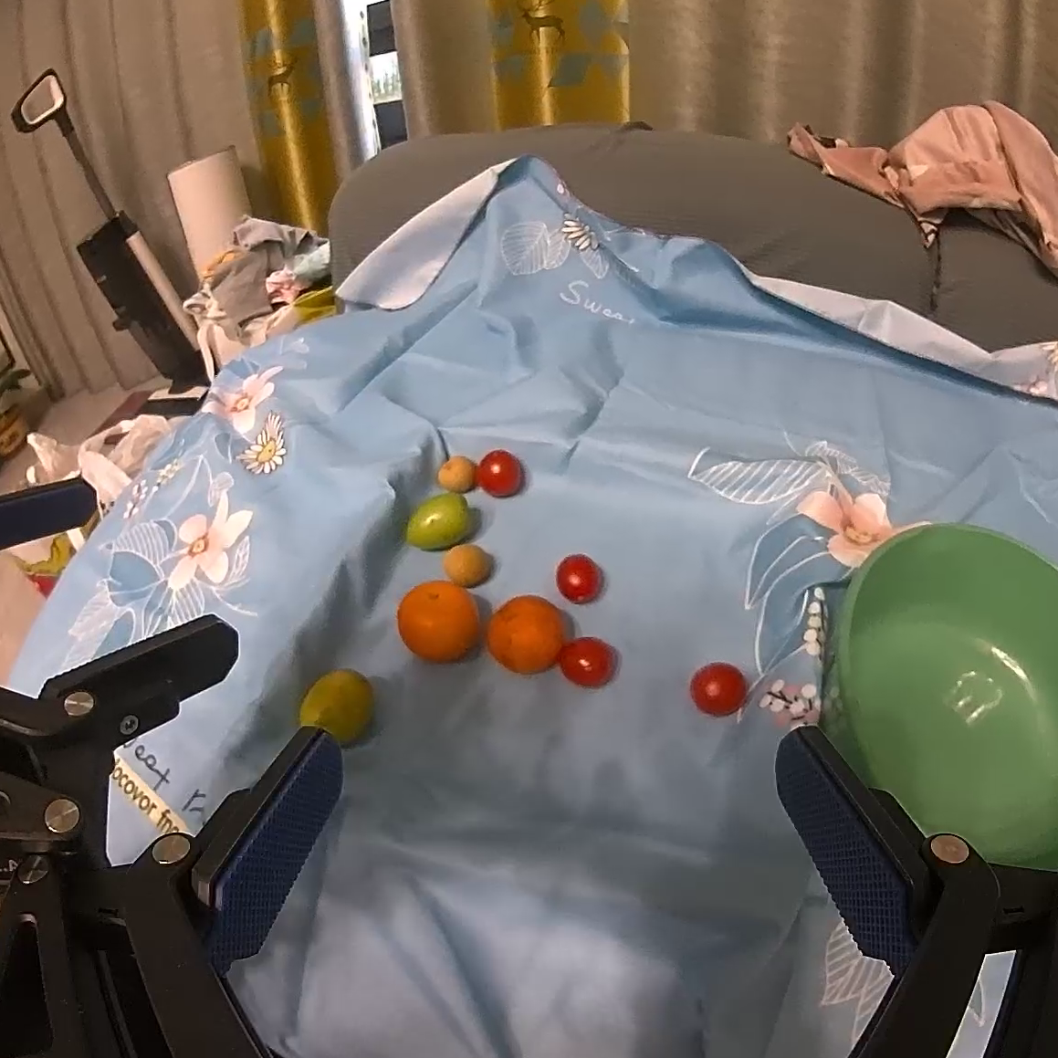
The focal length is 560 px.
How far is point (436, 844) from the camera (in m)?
0.234
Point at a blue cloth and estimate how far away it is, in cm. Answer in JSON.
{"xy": [561, 908], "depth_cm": 21.1}
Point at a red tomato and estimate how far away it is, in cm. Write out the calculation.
Pixel: (718, 690)
Edge pixels: (690, 689), (748, 689)
Size in pixels = 748 - 690 = 58 px
Real size ≈ 3.0 cm
Depth = focal length * real size / size in pixels = 560 * 3.0 / 58 = 29.0 cm
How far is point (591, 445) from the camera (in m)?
0.387
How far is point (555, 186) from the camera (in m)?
0.505
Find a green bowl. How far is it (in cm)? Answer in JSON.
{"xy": [982, 695], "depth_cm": 26.9}
